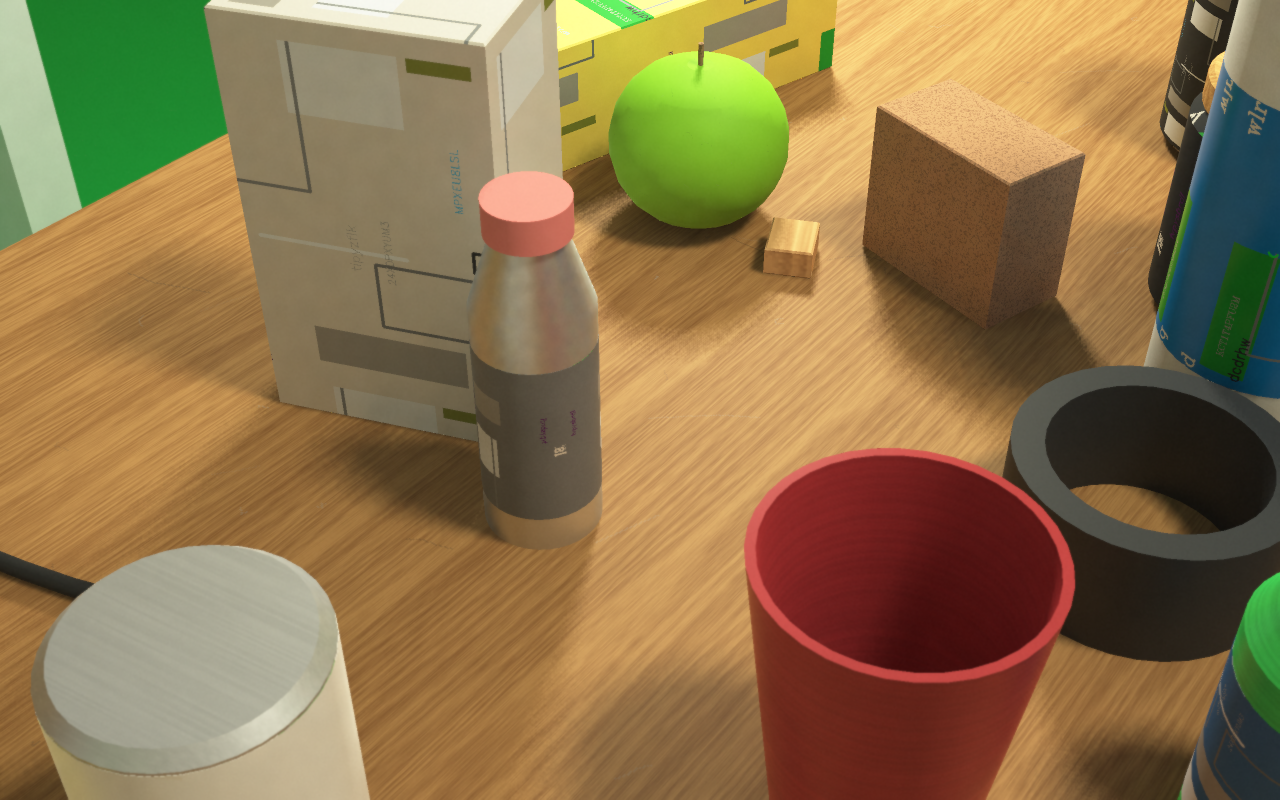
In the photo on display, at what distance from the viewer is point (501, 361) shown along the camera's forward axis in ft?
1.67

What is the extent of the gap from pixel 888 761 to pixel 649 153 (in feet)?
1.15

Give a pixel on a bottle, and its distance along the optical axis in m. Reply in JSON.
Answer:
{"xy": [535, 366], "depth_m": 0.506}

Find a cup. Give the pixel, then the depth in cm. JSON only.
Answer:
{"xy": [899, 603], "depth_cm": 45.9}

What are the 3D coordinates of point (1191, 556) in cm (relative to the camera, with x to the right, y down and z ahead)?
(17.4, 4.9, 48.9)

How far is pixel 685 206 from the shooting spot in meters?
0.69

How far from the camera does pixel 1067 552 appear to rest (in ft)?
1.32

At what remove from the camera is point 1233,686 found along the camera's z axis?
1.360 feet

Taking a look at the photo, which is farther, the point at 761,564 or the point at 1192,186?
the point at 1192,186

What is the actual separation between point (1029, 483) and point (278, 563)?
25.1 centimetres

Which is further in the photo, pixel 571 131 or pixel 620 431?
pixel 571 131

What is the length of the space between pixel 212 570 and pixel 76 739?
57 millimetres

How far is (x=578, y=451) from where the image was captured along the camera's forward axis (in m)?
0.54

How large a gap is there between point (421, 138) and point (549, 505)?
5.28 inches

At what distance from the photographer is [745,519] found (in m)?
0.57

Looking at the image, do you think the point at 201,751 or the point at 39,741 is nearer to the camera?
the point at 201,751

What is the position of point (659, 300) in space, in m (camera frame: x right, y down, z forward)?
(0.009, -0.043, 0.678)

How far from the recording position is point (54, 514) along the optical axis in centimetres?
57.4

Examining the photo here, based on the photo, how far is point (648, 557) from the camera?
55.7 centimetres
